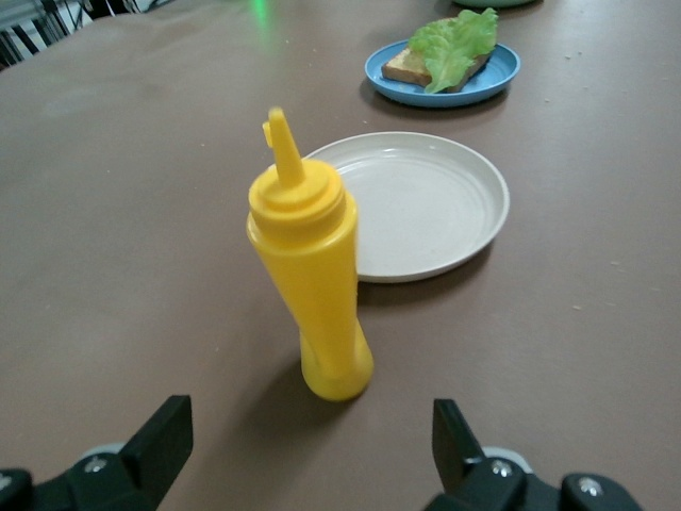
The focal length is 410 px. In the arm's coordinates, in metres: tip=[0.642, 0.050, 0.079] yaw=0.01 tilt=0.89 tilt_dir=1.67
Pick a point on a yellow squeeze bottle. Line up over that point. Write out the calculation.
Yellow squeeze bottle: pixel (301, 224)
Going straight down, the gripper lands at: (340, 472)
Gap right in the image ≈ 0.003 m
Gap up in the image ≈ 0.037 m
Image right, in the arm's axes = (cos(yaw), sin(yaw)) = (cos(0.01), sin(0.01)) = (1.000, 0.010)
Image up, in the arm's axes = (-sin(yaw), cos(yaw)) = (-0.010, 1.000)
Move = gap right × image right + gap up × image up = 0.003 × (1.000, 0.010) + 0.037 × (-0.010, 1.000) = (0.003, 0.037) m
Target = tip + move = (0.642, 0.050) + (0.003, 0.037) = (0.645, 0.087) m
Length of the move = √(0.003² + 0.037²) = 0.037 m
Lined up to begin with (within 0.02 m)? 0.037 ≥ 0.02, so no
